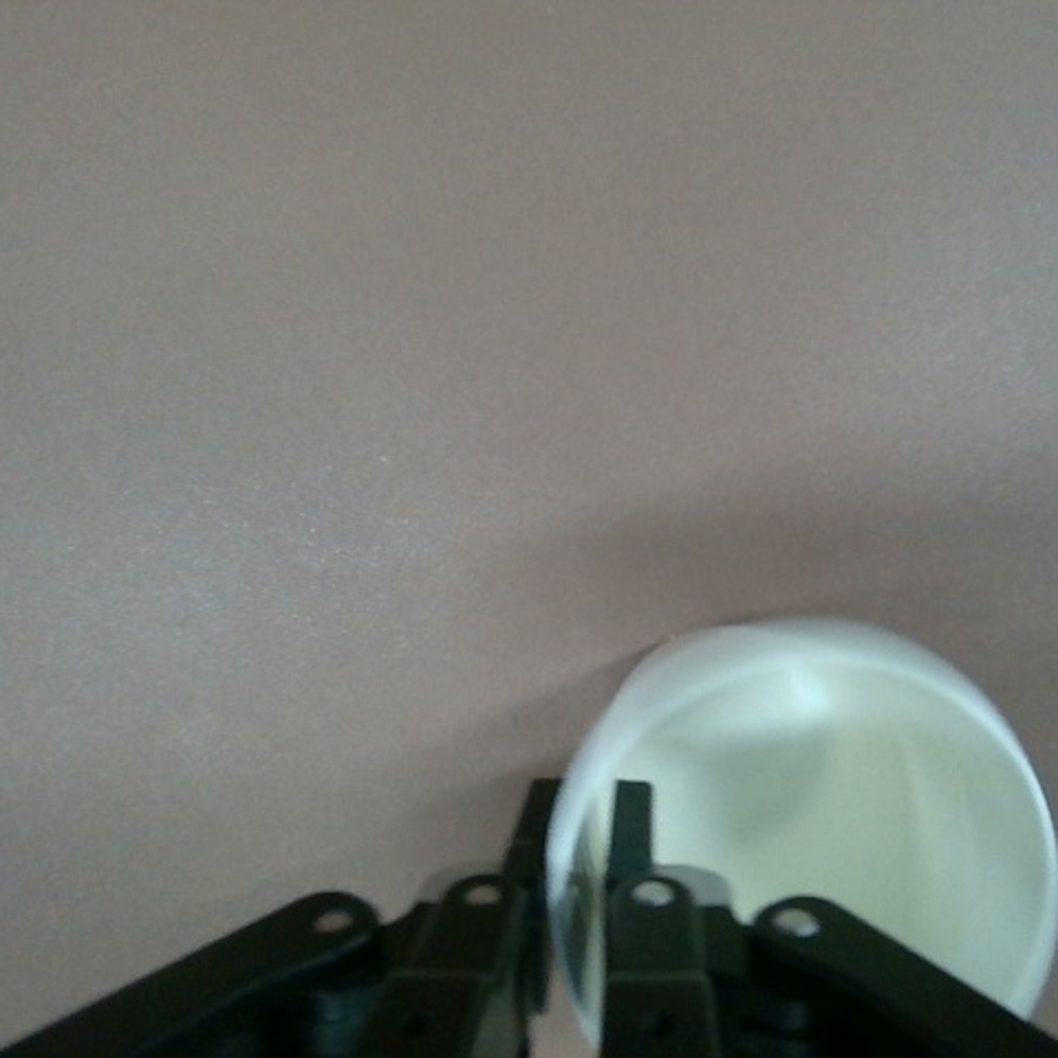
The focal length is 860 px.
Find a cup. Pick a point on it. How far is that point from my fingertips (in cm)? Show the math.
Where the fingertips would meet: at (588, 861), depth ~ 16.4 cm
Cup: at (818, 754), depth ~ 20.2 cm
Forward = object depth - fingertip depth = 20.2 - 16.4 = 3.8 cm
Right of the fingertips ~ 5.2 cm
Down from the fingertips ~ -1.1 cm
Distance = sqrt(forward**2 + right**2 + down**2) = sqrt(3.8**2 + 5.2**2 + (-1.1)**2) = 6.5 cm
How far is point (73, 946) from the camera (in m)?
0.200
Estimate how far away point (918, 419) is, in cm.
21.4
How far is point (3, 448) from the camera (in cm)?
20.3
